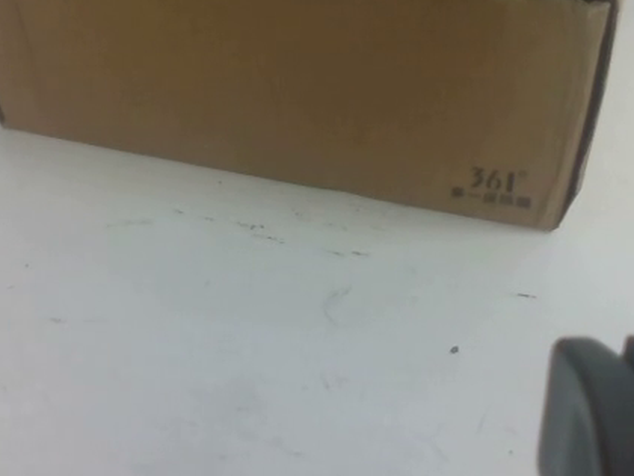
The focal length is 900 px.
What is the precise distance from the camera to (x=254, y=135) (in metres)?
0.467

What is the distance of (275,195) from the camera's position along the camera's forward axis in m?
0.476

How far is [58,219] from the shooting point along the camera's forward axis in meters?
0.463

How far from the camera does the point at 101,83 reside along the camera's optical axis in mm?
477

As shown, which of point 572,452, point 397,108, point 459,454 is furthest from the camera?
point 397,108

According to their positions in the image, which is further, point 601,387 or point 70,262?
point 70,262

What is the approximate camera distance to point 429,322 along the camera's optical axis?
0.413 meters

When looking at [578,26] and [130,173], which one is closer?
[578,26]

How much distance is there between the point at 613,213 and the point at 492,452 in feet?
0.531

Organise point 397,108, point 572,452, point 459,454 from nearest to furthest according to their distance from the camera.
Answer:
point 572,452 < point 459,454 < point 397,108

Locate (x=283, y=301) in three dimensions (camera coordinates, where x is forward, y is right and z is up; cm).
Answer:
(42.2, -1.6, -3.0)

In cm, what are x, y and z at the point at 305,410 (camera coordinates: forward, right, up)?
(37.8, -0.5, -7.2)

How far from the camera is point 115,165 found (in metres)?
0.497

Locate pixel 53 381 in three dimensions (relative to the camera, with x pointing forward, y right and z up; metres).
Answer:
(0.387, -0.114, -0.062)

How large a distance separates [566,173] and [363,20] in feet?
0.388

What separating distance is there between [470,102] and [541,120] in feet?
0.103

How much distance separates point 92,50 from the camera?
0.462m

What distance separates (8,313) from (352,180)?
0.597ft

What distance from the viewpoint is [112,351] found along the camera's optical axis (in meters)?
0.399

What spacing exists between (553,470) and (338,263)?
0.326 meters

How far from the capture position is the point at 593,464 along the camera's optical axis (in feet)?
0.293

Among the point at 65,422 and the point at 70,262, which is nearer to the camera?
the point at 65,422

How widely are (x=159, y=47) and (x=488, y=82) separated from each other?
0.161 meters
